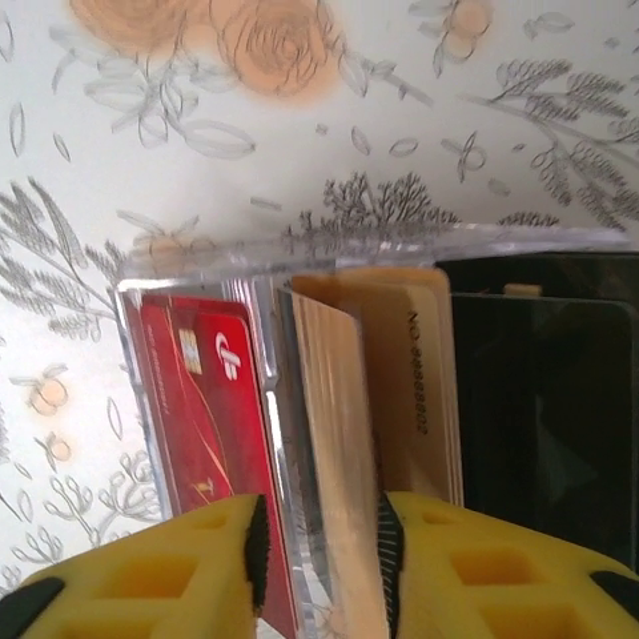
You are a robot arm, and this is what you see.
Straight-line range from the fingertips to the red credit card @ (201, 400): 5.4cm.
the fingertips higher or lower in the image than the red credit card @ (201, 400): Lower.
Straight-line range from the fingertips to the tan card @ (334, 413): 2.0cm.
